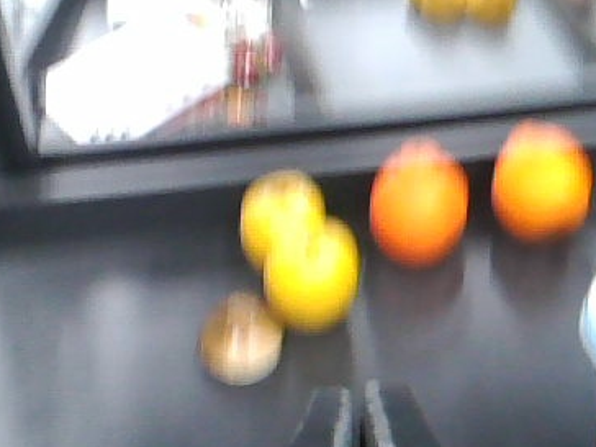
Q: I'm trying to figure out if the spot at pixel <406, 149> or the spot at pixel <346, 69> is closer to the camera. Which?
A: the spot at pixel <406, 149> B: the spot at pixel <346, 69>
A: A
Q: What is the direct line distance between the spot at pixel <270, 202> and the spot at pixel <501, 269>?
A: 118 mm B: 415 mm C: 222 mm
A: C
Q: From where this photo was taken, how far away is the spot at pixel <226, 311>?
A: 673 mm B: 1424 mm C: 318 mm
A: A
